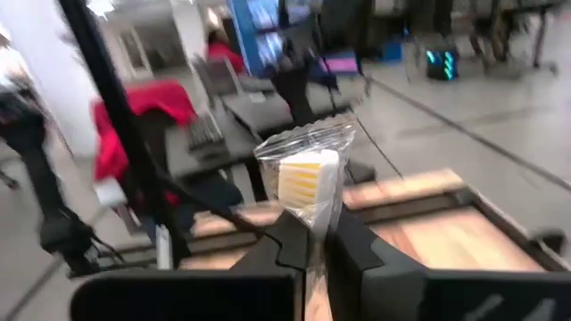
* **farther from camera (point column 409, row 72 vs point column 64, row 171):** point column 409, row 72
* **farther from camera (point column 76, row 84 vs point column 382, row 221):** point column 76, row 84
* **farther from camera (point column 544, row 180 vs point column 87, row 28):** point column 544, row 180
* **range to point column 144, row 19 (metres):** 4.36
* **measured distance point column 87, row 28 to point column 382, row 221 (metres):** 0.71
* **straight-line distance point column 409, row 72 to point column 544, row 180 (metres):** 3.71
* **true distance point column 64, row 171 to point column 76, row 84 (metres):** 1.14
